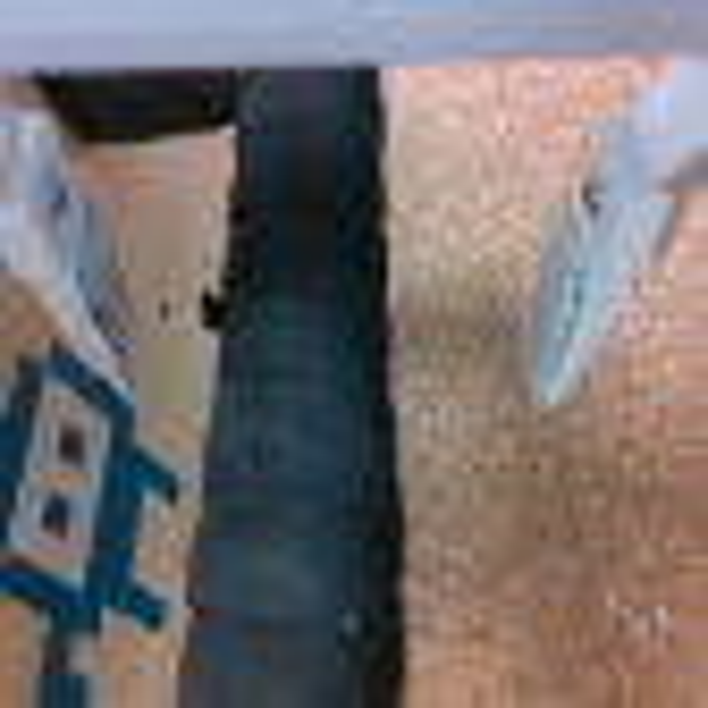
What depth does the camera see pixel (509, 139) at? -> 34.7 cm
What is the distance between the camera and the dark strip seen at (307, 425)? -> 12.9 cm
I'd like the distance from the camera to pixel (181, 80). -> 20.0 cm
